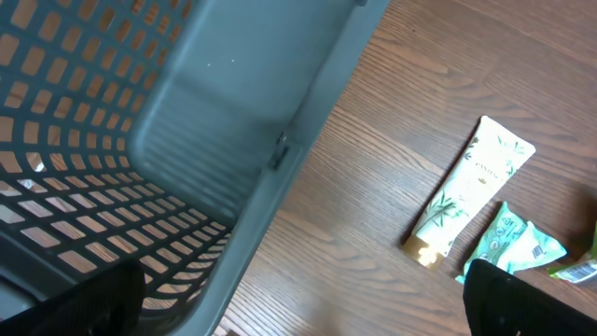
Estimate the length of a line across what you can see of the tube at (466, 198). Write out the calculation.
Real span: about 20.8 cm
Edge pixels: (424, 265), (510, 131)
Span in the image = sqrt((510 - 424)^2 + (265 - 131)^2) = 159 px
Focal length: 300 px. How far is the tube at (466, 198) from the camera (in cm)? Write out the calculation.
Depth = focal length * real span / span in the image = 300 * 20.8 / 159 = 39.2 cm
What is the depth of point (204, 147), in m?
0.430
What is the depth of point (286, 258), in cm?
43.9
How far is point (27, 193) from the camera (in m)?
0.264
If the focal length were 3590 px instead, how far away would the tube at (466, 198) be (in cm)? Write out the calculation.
Depth = focal length * real span / span in the image = 3590 * 20.8 / 159 = 469.6 cm
